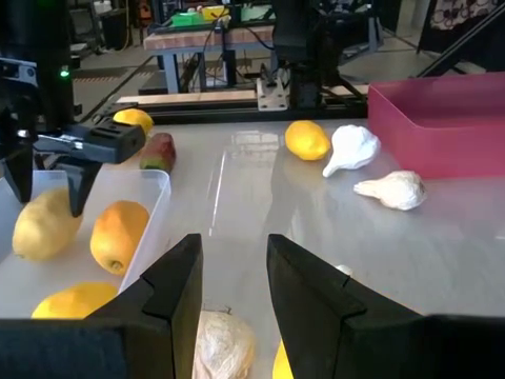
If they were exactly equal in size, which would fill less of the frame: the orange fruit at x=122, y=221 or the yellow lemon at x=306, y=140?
the yellow lemon
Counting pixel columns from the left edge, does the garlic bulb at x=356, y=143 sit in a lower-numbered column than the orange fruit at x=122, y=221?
no
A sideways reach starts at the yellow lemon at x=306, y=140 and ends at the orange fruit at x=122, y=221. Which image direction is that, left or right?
left
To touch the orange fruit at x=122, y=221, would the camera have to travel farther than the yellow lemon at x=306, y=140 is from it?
no
